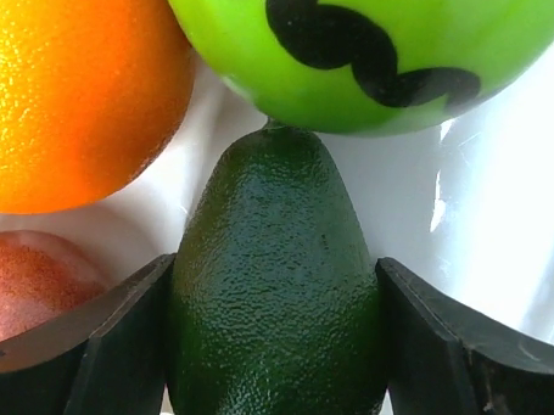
Q1. Guess how far pixel <486, 60> is from the lens. Round it. Tell me briefly.
A1. Measured from the camera, pixel <486, 60> is 7 cm away.

Q2. What's the depth of pixel <94, 226> in this frame? Round it. Tell me briefly.
A2. The camera is separated from pixel <94, 226> by 16 cm.

Q3. Which one is less deep in the scene, pixel <79, 84> or pixel <380, 302>? Tell me briefly.
A3. Looking at pixel <79, 84> and pixel <380, 302>, the camera sits closer to pixel <79, 84>.

Q4. What's the distance between pixel <94, 226> and pixel <486, 60>? Round it. Tell me briefly.
A4. Between pixel <94, 226> and pixel <486, 60>, the distance is 13 cm.

